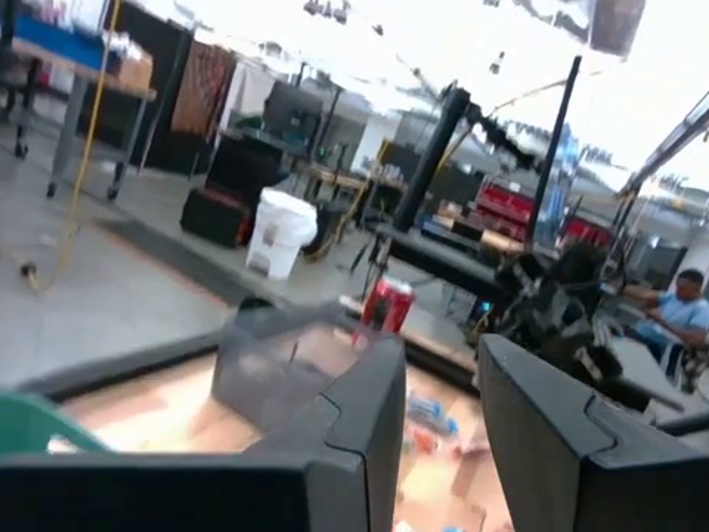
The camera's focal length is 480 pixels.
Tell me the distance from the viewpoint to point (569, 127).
I'd estimate 3.8 feet.
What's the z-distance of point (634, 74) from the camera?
About 13.0 feet from the camera.
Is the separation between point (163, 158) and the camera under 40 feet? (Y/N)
Y
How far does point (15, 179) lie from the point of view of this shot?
Roughly 13.3 feet from the viewpoint.
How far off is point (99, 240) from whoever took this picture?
Depth: 11.4 feet.
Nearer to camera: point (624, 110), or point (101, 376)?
The nearer one is point (101, 376).
